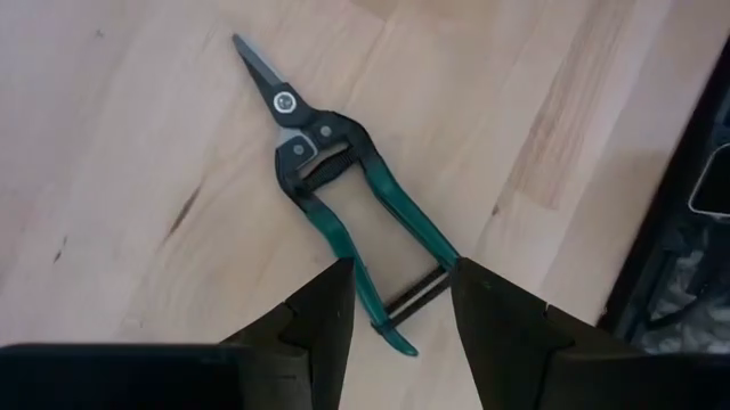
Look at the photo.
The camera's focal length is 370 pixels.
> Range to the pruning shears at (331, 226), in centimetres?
18.4 cm.
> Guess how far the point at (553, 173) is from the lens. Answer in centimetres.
21.9 cm.
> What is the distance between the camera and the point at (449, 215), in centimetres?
20.6 cm.
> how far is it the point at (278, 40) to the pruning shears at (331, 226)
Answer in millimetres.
95 mm.
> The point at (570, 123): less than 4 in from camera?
Nope.
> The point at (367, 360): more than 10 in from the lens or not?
Nope.
